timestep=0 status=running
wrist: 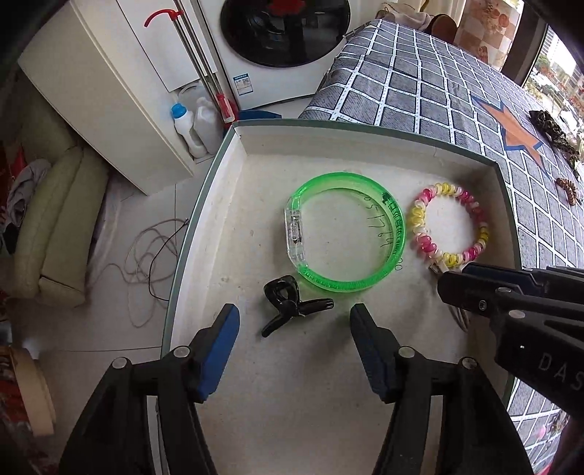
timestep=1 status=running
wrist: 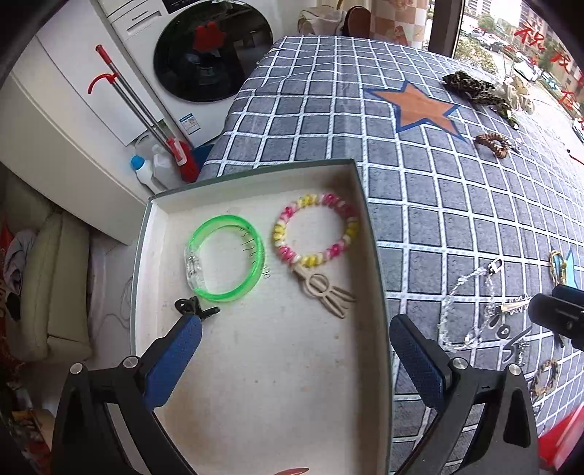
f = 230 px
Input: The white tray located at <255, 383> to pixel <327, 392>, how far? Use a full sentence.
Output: The segment joining the white tray located at <255, 383> and pixel <327, 392> has a length of 58 mm.
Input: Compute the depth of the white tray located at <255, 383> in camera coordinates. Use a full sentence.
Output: From the lens, the white tray located at <255, 383> is about 159 mm away.
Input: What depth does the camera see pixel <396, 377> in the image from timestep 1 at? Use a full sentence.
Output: In camera coordinates, pixel <396, 377> in the image from timestep 1 has a depth of 148 mm.
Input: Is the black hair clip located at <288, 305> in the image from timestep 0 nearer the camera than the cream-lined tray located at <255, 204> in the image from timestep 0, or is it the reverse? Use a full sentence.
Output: Depth-wise, of the black hair clip located at <288, 305> in the image from timestep 0 and the cream-lined tray located at <255, 204> in the image from timestep 0, the nearer is the black hair clip.
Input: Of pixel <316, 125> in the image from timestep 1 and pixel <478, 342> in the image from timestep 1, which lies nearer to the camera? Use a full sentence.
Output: Comparing pixel <316, 125> in the image from timestep 1 and pixel <478, 342> in the image from timestep 1, the smaller distance from the camera belongs to pixel <478, 342> in the image from timestep 1.
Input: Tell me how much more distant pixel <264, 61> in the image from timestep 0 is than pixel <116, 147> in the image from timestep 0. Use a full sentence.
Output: Behind pixel <116, 147> in the image from timestep 0, at a greater camera distance, sits pixel <264, 61> in the image from timestep 0, by 112 mm.
